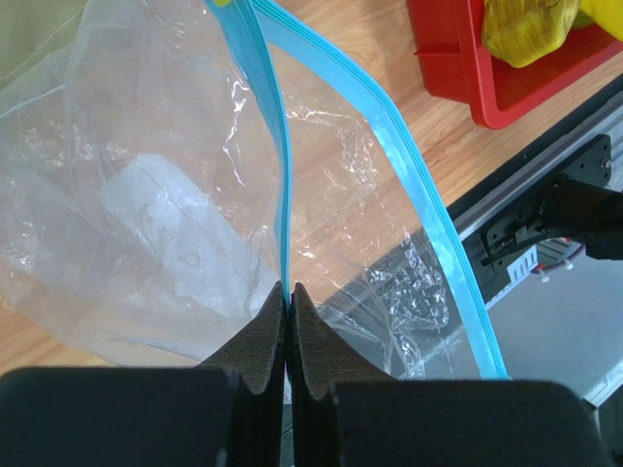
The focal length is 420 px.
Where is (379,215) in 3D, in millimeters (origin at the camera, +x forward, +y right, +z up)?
(391, 62, 16)

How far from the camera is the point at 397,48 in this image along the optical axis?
1.106 ft

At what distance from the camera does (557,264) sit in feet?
1.805

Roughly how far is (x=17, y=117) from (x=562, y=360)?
2.486 feet

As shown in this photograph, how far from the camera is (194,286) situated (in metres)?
0.306

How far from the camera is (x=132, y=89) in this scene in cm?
25.3

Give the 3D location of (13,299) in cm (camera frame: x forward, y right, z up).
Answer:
(26.3, -19.5, -4.3)

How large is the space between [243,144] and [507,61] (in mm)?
233

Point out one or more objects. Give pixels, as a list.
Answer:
- teal-blue zipper (284, 149)

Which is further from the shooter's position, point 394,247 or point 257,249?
point 394,247

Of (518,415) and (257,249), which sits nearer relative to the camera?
(518,415)

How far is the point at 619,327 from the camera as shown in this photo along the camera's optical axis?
2.372 ft

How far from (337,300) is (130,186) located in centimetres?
21.7

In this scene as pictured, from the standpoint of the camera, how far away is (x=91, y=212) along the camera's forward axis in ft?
0.862

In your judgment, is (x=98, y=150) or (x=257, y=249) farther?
(x=257, y=249)

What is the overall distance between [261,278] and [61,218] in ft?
0.490

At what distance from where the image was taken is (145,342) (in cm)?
30.7

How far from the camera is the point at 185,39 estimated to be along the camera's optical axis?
10.15 inches
